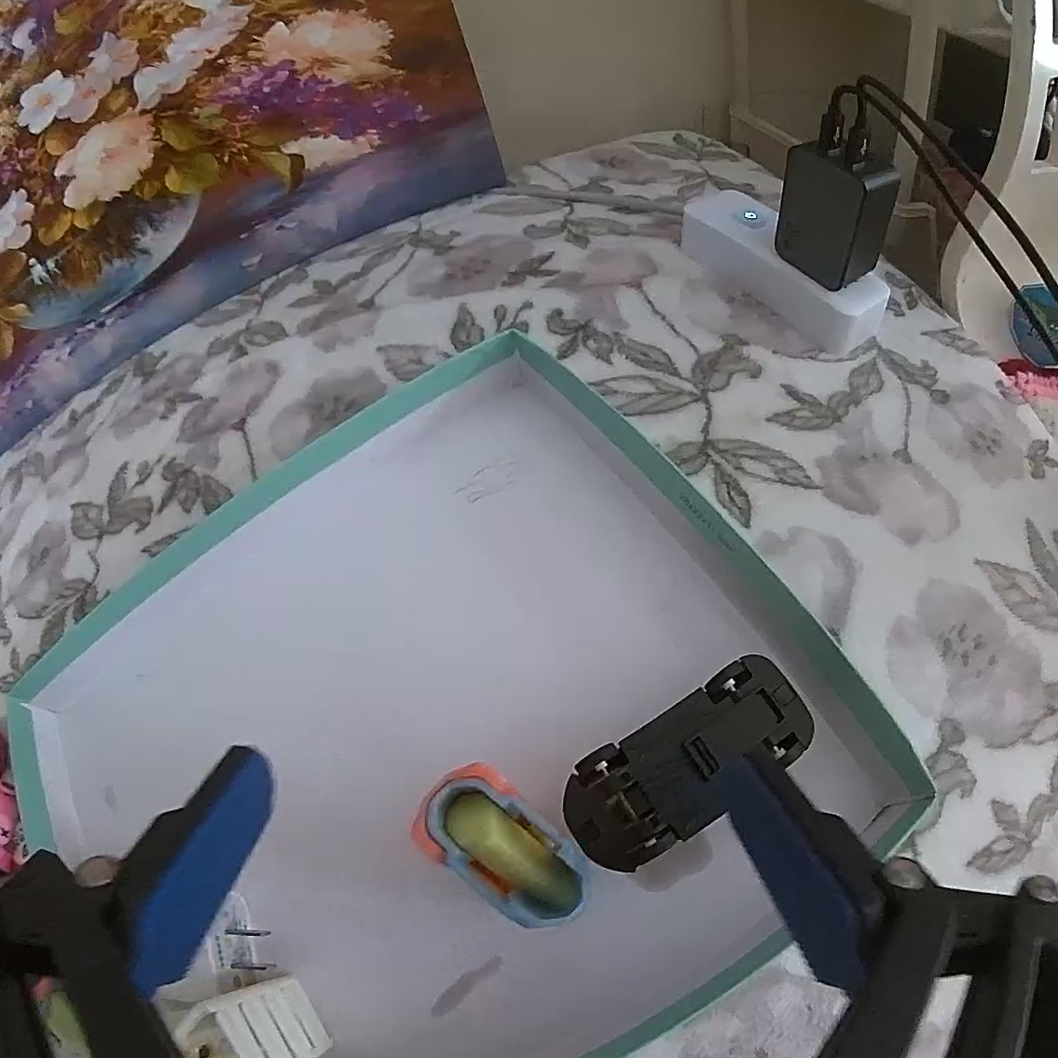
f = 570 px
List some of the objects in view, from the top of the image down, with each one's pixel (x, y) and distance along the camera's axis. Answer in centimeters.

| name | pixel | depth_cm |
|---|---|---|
| black power adapter | [837, 205] | 17.2 |
| white plastic adapter | [731, 234] | 23.9 |
| blue and orange toy | [474, 822] | 10.9 |

